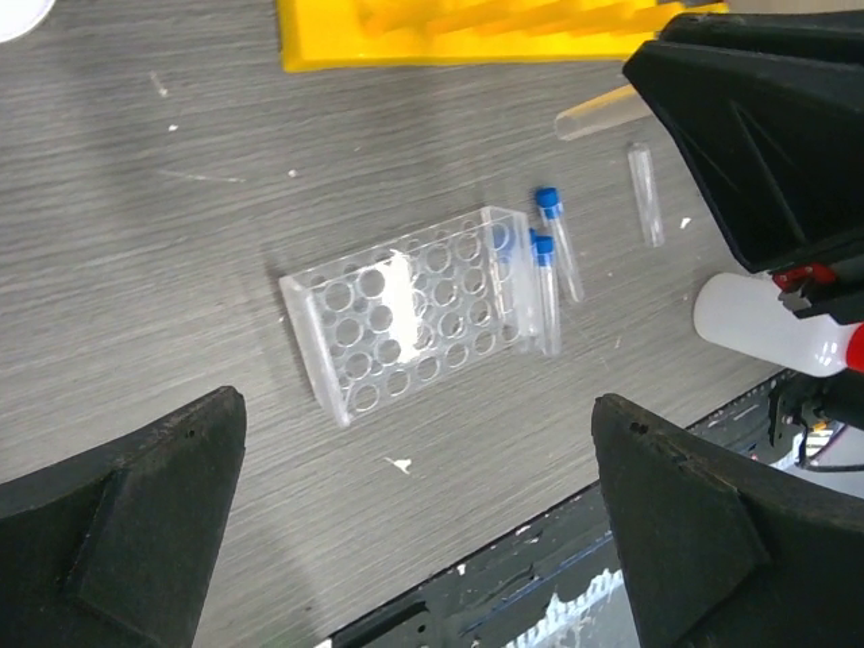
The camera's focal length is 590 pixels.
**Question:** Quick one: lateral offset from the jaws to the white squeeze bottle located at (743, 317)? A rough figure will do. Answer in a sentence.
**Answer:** Seen from the wrist camera, the white squeeze bottle is offset from the fingertips by 25 centimetres to the right.

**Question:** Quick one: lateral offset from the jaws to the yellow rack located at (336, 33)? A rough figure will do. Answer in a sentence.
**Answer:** Seen from the wrist camera, the yellow rack is offset from the fingertips by 4 centimetres to the left.

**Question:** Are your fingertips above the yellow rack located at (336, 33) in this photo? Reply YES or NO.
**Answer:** NO.

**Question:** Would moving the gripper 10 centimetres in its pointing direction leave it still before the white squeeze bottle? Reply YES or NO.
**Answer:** YES

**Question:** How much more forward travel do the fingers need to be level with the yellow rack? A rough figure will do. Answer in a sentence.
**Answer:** The forward offset of the yellow rack from the gripper's fingertips along the gripper's pointing direction is 19 centimetres.

